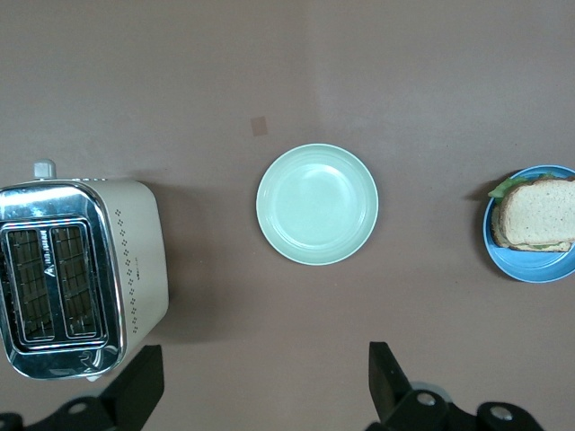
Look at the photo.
After mirroring the image left-to-right, is the toaster on the right or left side?
1: right
2: left
1
If x were measured leftward from the right edge, which of the toaster and the image centre would have the higher x, the object or the centre?
1: the centre
2: the object
2
